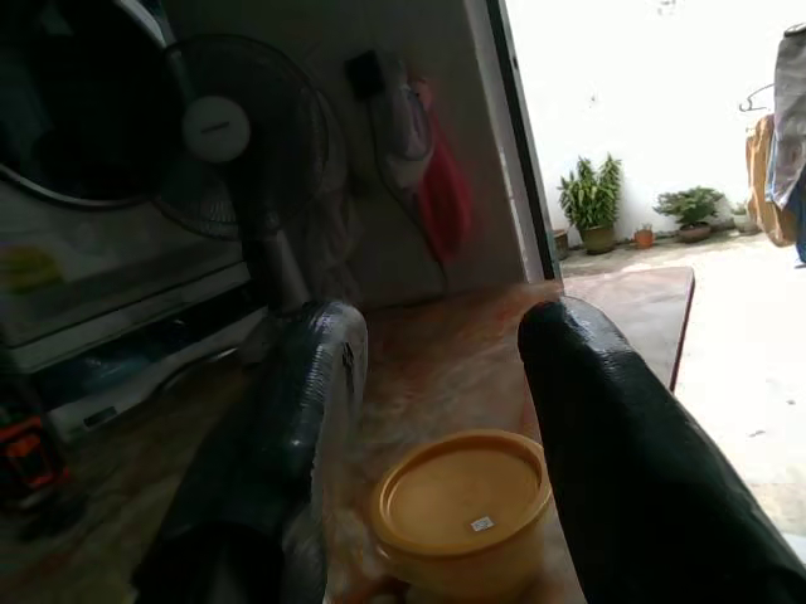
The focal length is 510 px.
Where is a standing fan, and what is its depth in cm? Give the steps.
Location: (238, 137)
Opposite edges: (167, 167), (321, 177)
Apparent size = √((321 - 167)² + (177 - 167)²) = 154 px
Real size ≈ 26.1 cm
Distance from the camera = focal length · real size / apparent size = 510 · 26.1 / 154 = 86.4 cm
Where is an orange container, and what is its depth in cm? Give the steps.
Location: (464, 505)
Opposite edges: (369, 516), (544, 516)
Apparent size = 544 - 369 = 175 px
Real size ≈ 11.5 cm
Distance from the camera = focal length · real size / apparent size = 510 · 11.5 / 175 = 33.5 cm
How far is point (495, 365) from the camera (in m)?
0.644
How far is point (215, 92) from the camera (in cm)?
89.1
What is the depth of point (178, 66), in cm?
85.7
